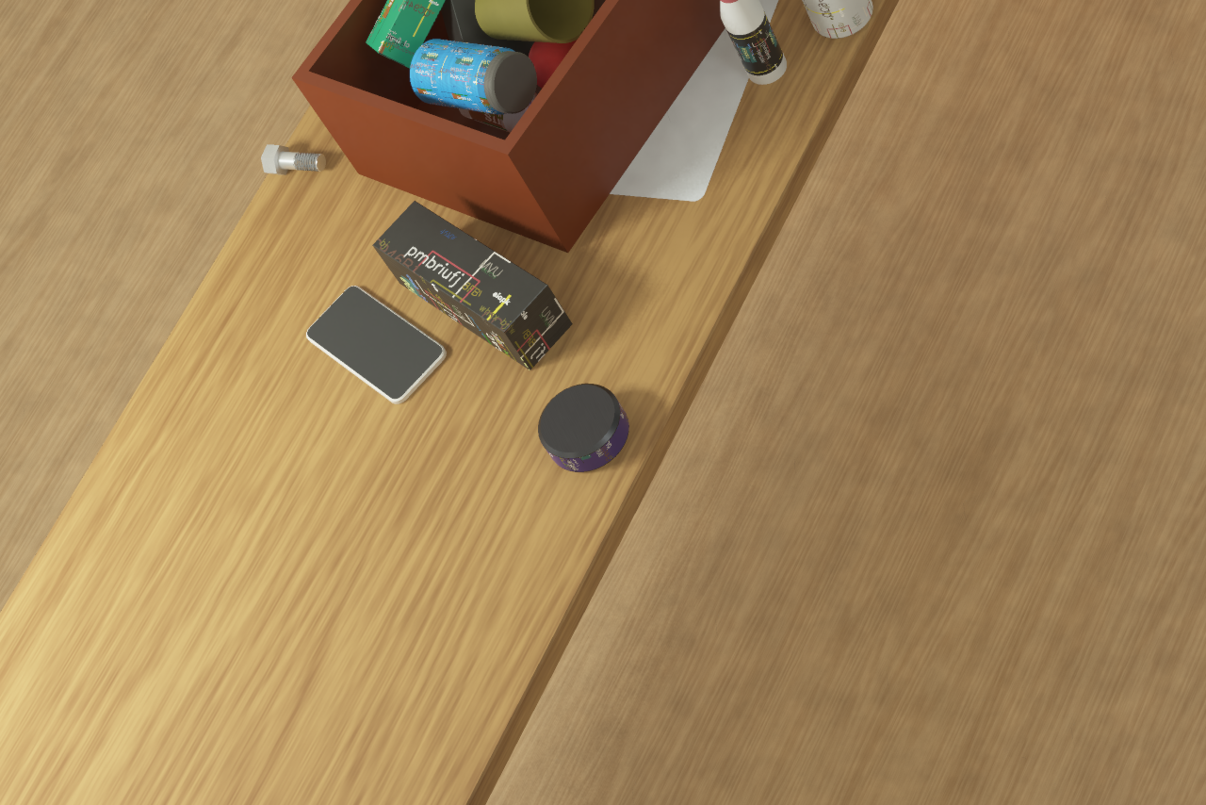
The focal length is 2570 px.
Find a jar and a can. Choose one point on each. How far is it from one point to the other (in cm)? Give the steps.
Jar: at (473, 76), depth ≈ 256.7 cm
Can: at (583, 427), depth ≈ 248.2 cm
Difference across the image ≈ 36.6 cm
Depth difference = 256.7 - 248.2 = 8.5 cm
Straight-line distance = sqrt(difference across the image^2 + depth difference^2) = sqrt(36.6^2 + 8.5^2) = 37.6 cm
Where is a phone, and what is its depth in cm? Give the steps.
Pixel: (376, 344)
Edge pixels: (354, 373), (398, 314)
Apparent span = sqrt((398 - 354)^2 + (373 - 314)^2) = 74 px
Actual span ≈ 7.8 cm
Depth = focal length * actual span / apparent span = 2570 * 7.8 / 74 = 270.9 cm
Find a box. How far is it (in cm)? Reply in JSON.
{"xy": [473, 285], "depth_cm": 257.6}
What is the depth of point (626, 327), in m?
2.575
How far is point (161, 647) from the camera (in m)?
2.562
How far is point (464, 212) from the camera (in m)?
2.728
